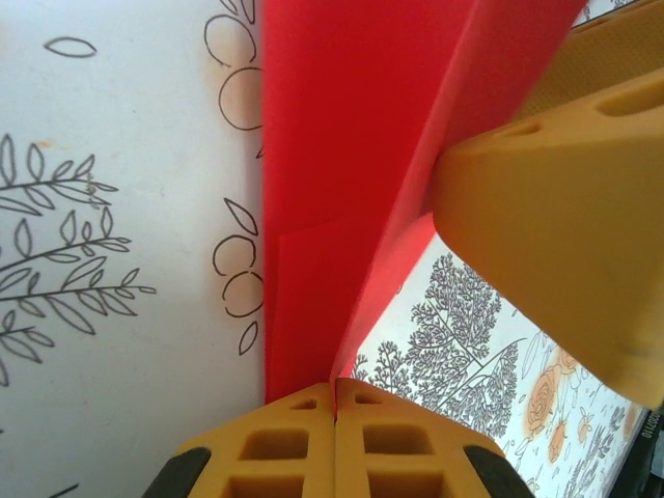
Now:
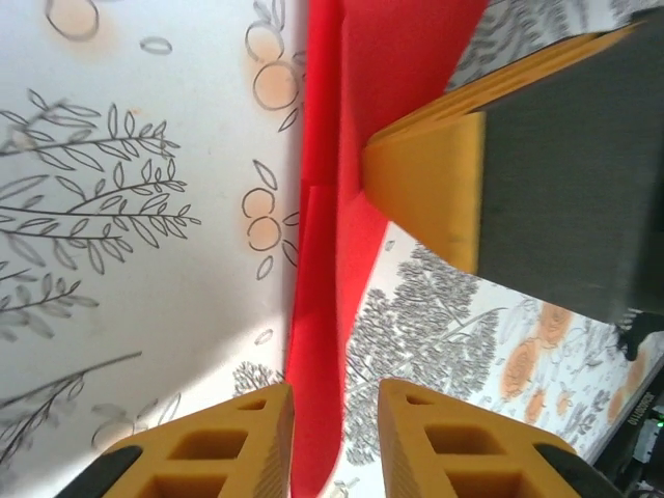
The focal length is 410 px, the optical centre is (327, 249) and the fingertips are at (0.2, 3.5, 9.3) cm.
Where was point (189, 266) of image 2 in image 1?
[142, 352]
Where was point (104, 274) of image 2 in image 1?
[9, 385]
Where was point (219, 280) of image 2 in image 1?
[187, 365]
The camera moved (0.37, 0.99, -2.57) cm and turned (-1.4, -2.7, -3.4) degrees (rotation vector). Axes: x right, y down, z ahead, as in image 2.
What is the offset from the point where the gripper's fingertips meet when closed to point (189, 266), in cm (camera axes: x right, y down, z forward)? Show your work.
Same point in image 1: (142, 352)
Lens distortion: small
Without the rotation = (142, 352) rotated by (1.4, 2.7, 3.4) degrees = (160, 329)
Shift in y = 329 - 266 = 63 px
Pixels from centre = 329 - 249 = 80 px
Depth = (focal length * move down - pixels from centre * move ahead) / shift = (410 * 0.99 - 80 * (-2.57)) / 63 = (405.9 - (-205.6)) / 63 = 611.5 / 63 = 9.7 cm
Right of the camera = (x - centre x) * depth / focal length = (189 - 327) * 9.7 / 410 = -3.3 cm
Down from the camera = (y - centre y) * depth / focal length = (266 - 249) * 9.7 / 410 = 0.4 cm
Offset = (right, down, depth) - fingertips = (-3.3, 0.4, 9.7) - (0.2, 3.5, 9.3) = (-3.5, -3.1, 0.4) cm
Between the fingers? no
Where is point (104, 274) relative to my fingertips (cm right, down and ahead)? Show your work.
Same point in image 1: (9, 385)
Lens distortion: small
Without the rotation = (9, 385) rotated by (1.4, 2.7, 3.4) degrees = (34, 352)
Shift in y = 352 - 274 = 78 px
Pixels from centre = 352 - 249 = 103 px
Depth = (focal length * move down - pixels from centre * move ahead) / shift = (410 * 0.99 - 103 * (-2.57)) / 78 = (405.9 - (-264.71)) / 78 = 670.61 / 78 = 8.6 cm
Right of the camera = (x - centre x) * depth / focal length = (104 - 327) * 8.6 / 410 = -4.7 cm
Down from the camera = (y - centre y) * depth / focal length = (274 - 249) * 8.6 / 410 = 0.5 cm
Offset = (right, down, depth) - fingertips = (-4.7, 0.5, 8.6) - (0.2, 3.5, 9.3) = (-4.9, -3.0, -0.7) cm
Between the fingers? no
